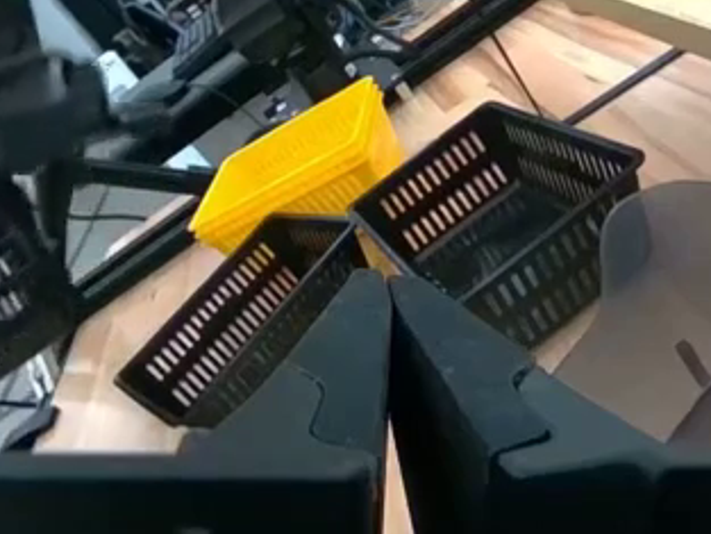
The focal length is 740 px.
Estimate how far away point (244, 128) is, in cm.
107.5
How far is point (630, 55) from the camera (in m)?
0.520
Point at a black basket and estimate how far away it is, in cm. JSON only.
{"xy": [162, 373], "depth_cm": 47.0}
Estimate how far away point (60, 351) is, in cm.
74.5
